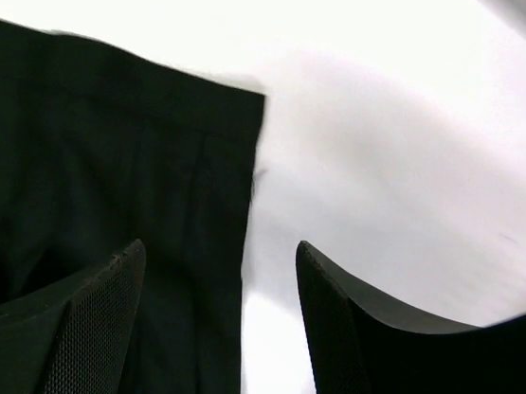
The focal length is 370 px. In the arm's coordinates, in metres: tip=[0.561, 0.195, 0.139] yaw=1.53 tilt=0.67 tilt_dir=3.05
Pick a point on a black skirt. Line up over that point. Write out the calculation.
Black skirt: pixel (70, 149)
Where the gripper would land: (220, 195)
Offset right in the image ≈ -0.096 m
Offset up in the image ≈ 0.032 m
Image right, in the arm's axes = (cos(yaw), sin(yaw)) = (cos(1.53), sin(1.53)) = (0.041, 0.999)
Image up, in the arm's axes = (-sin(yaw), cos(yaw)) = (-0.999, 0.041)
Move = offset right · image right + offset up · image up = -0.096 · (0.041, 0.999) + 0.032 · (-0.999, 0.041) = (-0.036, -0.095) m
New position = tip + move = (0.561, 0.195) + (-0.036, -0.095) = (0.525, 0.100) m
Length of the move = √((-0.036)² + (-0.095)²) = 0.102 m
Already lined up (within 0.02 m)? 0.102 ≥ 0.02, so no
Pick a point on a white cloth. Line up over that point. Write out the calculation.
White cloth: pixel (392, 154)
Where the gripper would land: (220, 195)
Offset right in the image ≈ 0.118 m
Offset up in the image ≈ 0.027 m
Image right, in the arm's axes = (cos(yaw), sin(yaw)) = (cos(1.53), sin(1.53)) = (0.041, 0.999)
Image up, in the arm's axes = (-sin(yaw), cos(yaw)) = (-0.999, 0.041)
Move = offset right · image right + offset up · image up = 0.118 · (0.041, 0.999) + 0.027 · (-0.999, 0.041) = (-0.022, 0.119) m
New position = tip + move = (0.561, 0.195) + (-0.022, 0.119) = (0.539, 0.314) m
Length of the move = √((-0.022)² + 0.119²) = 0.121 m
Already lined up (within 0.02 m)? 0.121 ≥ 0.02, so no
